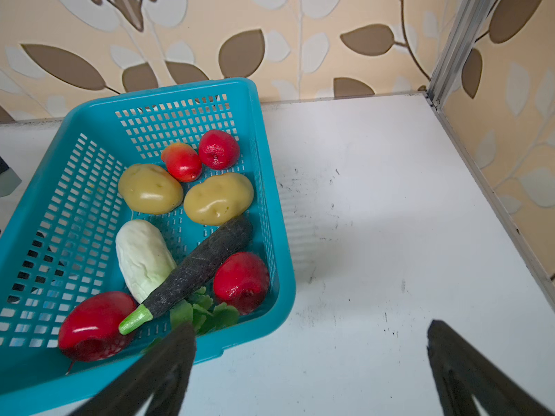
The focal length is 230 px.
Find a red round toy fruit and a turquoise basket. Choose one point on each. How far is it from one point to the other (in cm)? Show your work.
Red round toy fruit: pixel (219, 146), depth ≈ 35.4 cm
Turquoise basket: pixel (52, 265), depth ≈ 24.1 cm
Gap in the image plane ≈ 18.9 cm
Depth gap = 35.4 − 24.1 = 11.3 cm
Total distance = √(gap in the image plane² + depth gap²) = √(18.9² + 11.3²) = 22.0 cm
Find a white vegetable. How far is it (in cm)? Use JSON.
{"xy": [147, 265], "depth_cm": 26.0}
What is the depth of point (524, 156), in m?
0.373
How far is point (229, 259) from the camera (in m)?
0.258
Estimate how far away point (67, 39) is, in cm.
41.8
